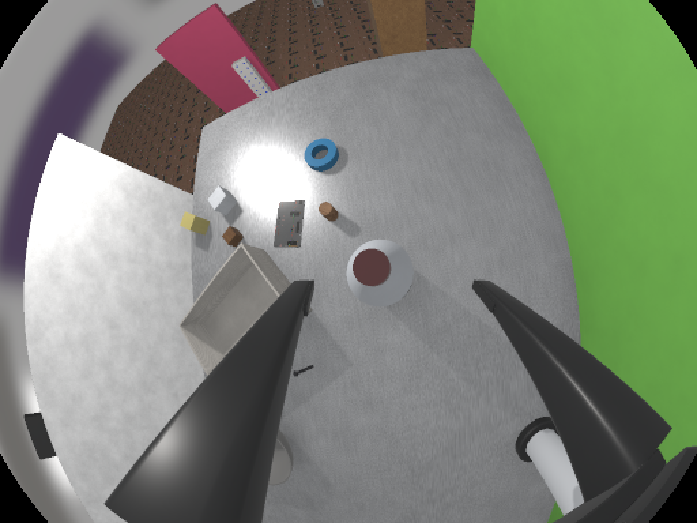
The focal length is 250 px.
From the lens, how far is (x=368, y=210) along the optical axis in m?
0.395

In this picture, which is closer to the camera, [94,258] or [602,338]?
[602,338]

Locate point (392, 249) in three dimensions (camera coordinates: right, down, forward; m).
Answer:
(0.042, -0.011, 0.233)

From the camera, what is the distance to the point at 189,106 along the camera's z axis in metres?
1.818

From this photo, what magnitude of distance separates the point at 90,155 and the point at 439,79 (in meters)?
0.989

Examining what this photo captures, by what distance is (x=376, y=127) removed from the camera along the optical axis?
41.1cm

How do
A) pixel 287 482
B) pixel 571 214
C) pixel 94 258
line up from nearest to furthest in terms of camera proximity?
pixel 571 214
pixel 287 482
pixel 94 258

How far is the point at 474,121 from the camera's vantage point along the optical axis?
367mm

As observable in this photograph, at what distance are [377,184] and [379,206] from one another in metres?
0.039

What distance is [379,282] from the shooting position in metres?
0.192

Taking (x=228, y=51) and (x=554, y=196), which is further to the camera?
(x=228, y=51)

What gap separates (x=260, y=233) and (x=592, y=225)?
0.557 m

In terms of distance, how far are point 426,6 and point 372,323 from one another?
8.967 ft

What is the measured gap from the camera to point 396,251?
23.4cm

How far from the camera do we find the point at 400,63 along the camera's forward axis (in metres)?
0.419

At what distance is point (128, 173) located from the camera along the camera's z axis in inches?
22.67

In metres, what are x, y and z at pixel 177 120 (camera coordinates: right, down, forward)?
(-1.768, -1.458, 1.839)
